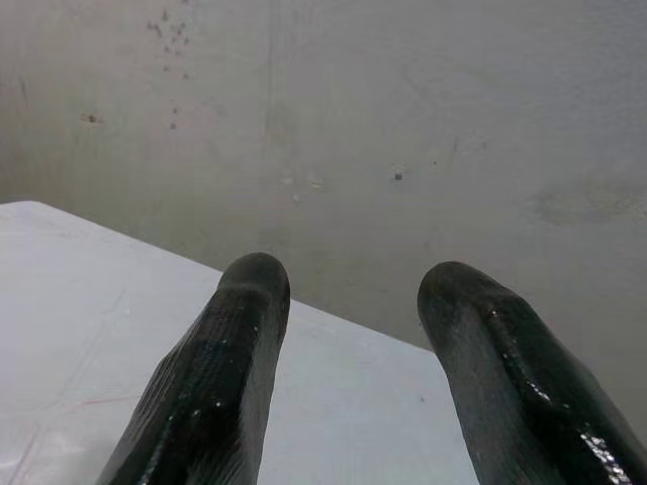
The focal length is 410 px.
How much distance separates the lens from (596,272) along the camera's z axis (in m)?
0.372

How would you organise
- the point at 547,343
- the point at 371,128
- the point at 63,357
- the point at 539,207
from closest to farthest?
the point at 547,343, the point at 63,357, the point at 539,207, the point at 371,128

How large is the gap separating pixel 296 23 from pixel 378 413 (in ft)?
1.341

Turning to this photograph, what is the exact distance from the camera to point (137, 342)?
0.309 meters

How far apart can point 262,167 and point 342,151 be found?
0.116 metres

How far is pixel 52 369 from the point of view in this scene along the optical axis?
0.269 m

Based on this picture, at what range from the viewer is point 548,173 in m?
0.371

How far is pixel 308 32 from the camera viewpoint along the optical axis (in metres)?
0.453

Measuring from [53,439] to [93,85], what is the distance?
728mm

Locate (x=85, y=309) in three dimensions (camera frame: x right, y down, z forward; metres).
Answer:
(-0.201, 0.056, 0.341)

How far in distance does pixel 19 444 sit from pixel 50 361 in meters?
0.070

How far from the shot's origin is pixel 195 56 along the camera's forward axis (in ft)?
1.766

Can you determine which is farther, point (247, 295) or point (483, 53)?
point (483, 53)

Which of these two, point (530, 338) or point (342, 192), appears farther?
point (342, 192)

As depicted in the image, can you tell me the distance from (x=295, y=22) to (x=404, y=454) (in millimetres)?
437

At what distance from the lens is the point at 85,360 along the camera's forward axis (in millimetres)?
282

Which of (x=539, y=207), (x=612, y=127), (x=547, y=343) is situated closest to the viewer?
(x=547, y=343)

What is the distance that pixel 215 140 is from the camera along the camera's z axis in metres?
0.554

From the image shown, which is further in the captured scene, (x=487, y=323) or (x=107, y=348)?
(x=107, y=348)

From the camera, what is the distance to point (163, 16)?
55.6 centimetres

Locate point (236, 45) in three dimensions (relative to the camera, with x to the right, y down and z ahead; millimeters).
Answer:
(-111, -241, 501)

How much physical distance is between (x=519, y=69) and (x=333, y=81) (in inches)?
7.40

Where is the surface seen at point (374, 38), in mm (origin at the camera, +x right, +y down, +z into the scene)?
(49, -208, 419)
